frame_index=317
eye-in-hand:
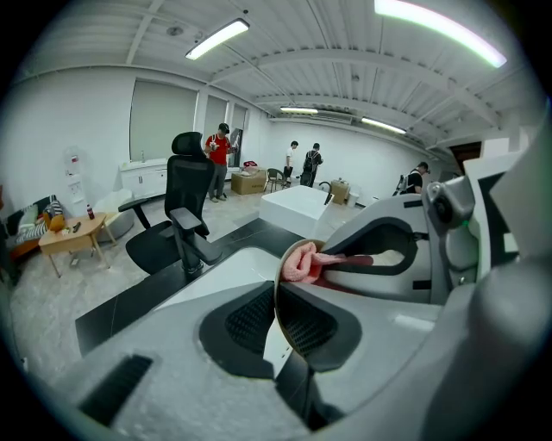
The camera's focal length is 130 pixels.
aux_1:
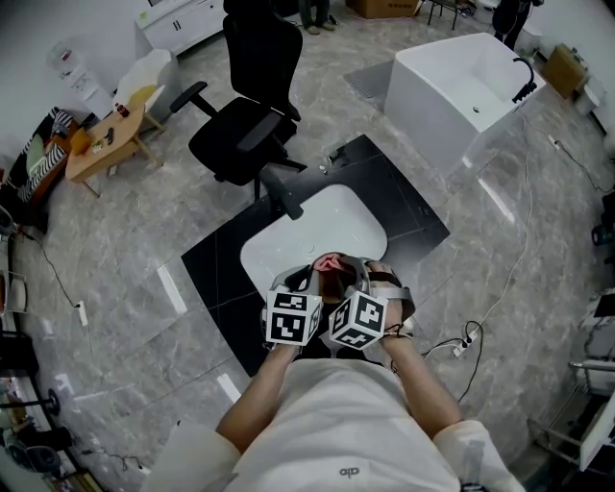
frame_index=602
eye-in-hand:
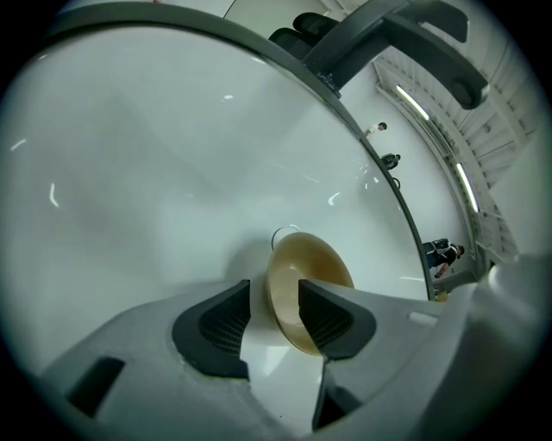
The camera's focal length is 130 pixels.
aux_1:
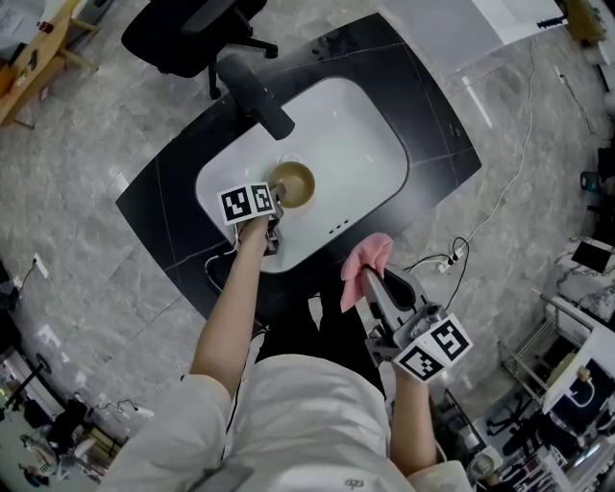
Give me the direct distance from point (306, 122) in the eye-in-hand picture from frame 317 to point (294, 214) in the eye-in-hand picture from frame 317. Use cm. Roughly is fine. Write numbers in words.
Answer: Four hundred seventy-one centimetres
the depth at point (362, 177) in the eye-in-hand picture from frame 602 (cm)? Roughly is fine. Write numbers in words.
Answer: Twenty-five centimetres
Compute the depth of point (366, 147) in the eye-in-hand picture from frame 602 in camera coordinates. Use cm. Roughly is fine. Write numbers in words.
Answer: Twenty-one centimetres
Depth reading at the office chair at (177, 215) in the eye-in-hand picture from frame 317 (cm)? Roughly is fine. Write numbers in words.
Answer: Twenty-five centimetres
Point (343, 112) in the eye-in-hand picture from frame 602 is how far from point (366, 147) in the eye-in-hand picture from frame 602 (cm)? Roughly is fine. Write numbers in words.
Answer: Fourteen centimetres
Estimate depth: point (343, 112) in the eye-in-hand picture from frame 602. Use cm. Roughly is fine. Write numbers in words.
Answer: Eleven centimetres
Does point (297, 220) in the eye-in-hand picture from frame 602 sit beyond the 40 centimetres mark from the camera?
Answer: No
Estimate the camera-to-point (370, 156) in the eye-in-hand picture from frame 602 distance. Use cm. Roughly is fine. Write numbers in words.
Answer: Twenty-three centimetres
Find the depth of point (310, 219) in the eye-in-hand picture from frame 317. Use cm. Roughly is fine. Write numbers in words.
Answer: One hundred thirty-three centimetres
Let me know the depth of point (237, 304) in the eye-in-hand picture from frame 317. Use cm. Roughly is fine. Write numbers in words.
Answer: Six centimetres
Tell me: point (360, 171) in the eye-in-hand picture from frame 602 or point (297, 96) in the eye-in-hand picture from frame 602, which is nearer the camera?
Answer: Point (297, 96) in the eye-in-hand picture from frame 602
